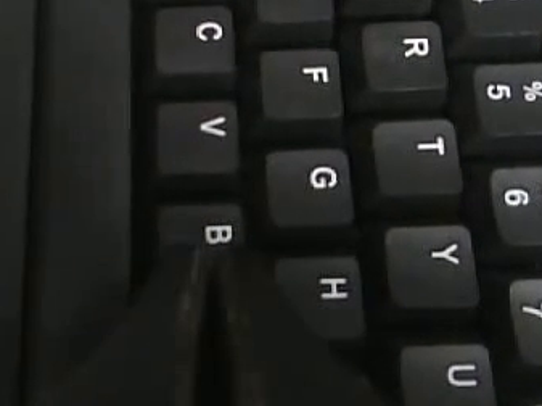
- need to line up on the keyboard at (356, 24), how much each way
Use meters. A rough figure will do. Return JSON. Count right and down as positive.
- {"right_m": 0.03, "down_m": -0.04}
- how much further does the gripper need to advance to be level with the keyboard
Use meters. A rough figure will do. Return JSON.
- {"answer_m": 0.04}
